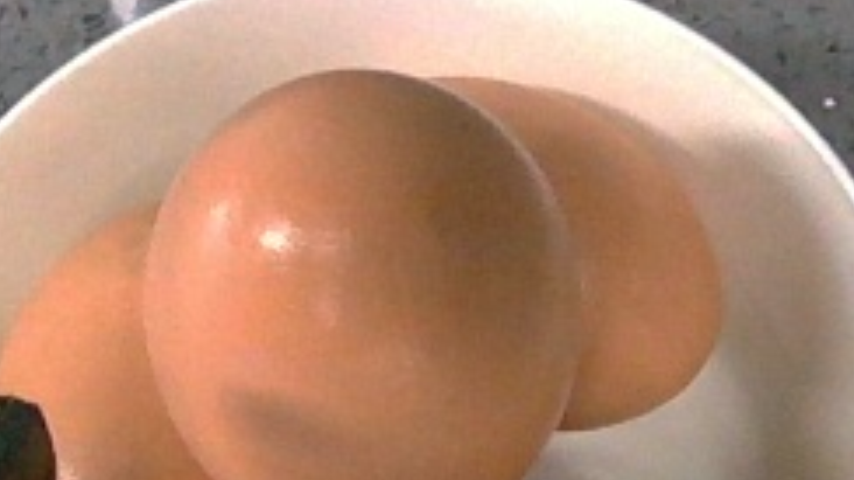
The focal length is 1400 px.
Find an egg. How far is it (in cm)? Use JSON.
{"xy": [365, 275], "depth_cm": 11.8}
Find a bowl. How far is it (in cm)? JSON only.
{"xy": [785, 474], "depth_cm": 16.7}
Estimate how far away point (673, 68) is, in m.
0.170
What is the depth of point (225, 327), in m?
0.122
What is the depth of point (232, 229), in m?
0.120
